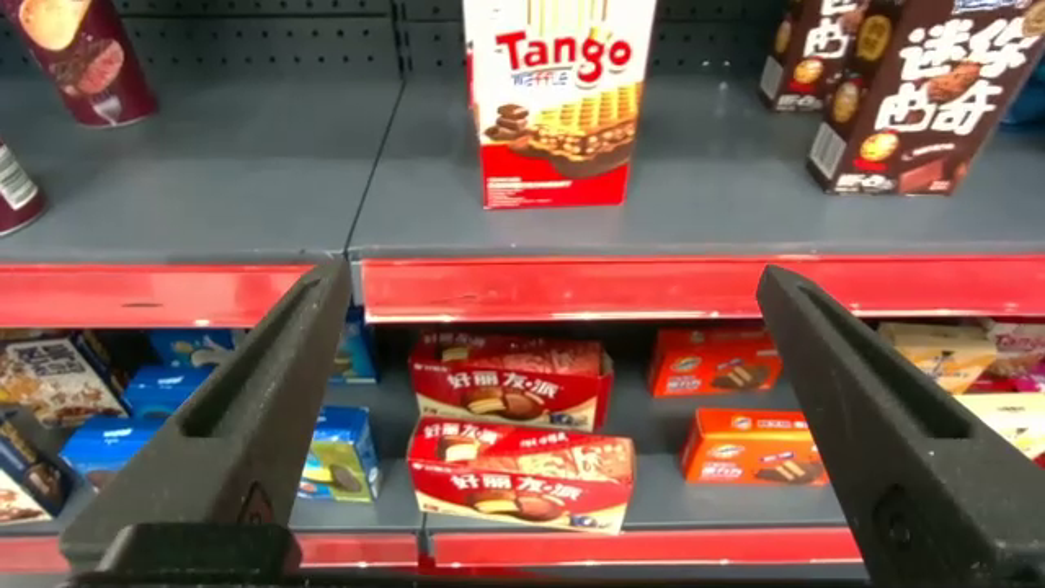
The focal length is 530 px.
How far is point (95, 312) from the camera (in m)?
0.32
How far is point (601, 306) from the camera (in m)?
0.33
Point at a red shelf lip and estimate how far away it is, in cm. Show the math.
Location: (492, 288)
Endpoints: (702, 257), (703, 317)
Apparent size = √((703 − 702)² + (317 − 257)²) = 60 px
Real size ≈ 3.8 cm
Distance from the camera = focal length × real size / apparent size = 530 × 3.8 / 60 = 33.6 cm
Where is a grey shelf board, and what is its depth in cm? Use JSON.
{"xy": [727, 198], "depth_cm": 36.9}
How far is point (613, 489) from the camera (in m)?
0.52
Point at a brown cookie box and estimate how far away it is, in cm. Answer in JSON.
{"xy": [944, 56], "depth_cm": 30.7}
